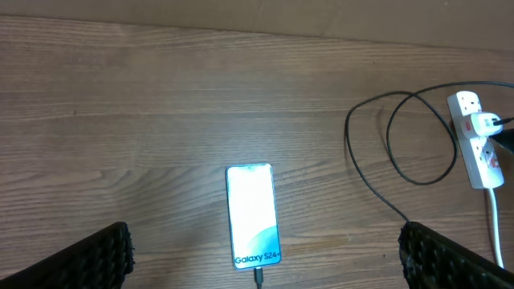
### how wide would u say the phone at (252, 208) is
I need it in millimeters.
76 millimeters

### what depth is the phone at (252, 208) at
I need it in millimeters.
416 millimeters

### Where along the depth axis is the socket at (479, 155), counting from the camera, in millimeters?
527 millimeters

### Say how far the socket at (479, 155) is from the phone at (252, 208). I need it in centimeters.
48.0 centimeters

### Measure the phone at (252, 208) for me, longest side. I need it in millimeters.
156 millimeters

